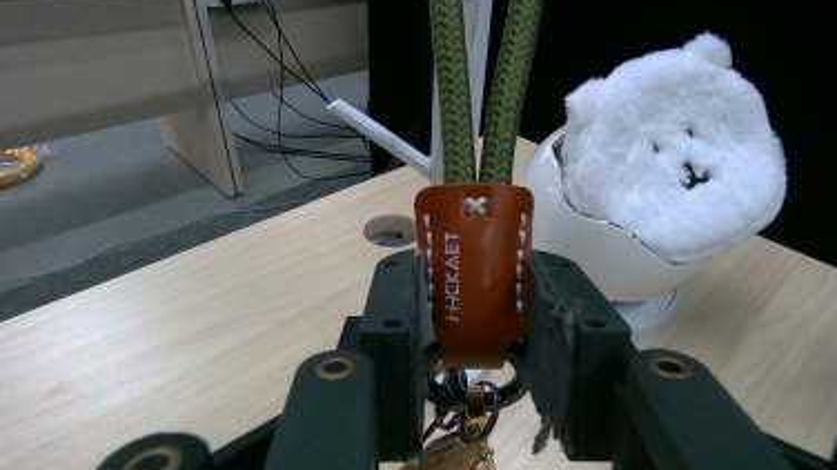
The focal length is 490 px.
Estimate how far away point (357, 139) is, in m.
1.977
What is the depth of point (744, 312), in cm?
35.6
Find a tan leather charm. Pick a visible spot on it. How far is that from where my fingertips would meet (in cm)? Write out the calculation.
Where the fingertips would meet: at (477, 288), depth ≈ 11.4 cm
Tan leather charm: at (473, 217), depth ≈ 8.6 cm
Ahead = object depth - fingertip depth = 8.6 - 11.4 = -2.8 cm
Right of the fingertips ≈ -0.3 cm
Down from the fingertips ≈ -1.4 cm
Distance = sqrt(ahead^2 + right^2 + down^2) = sqrt((-2.8)^2 + (-0.3)^2 + (-1.4)^2) = 3.1 cm
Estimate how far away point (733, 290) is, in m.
0.375
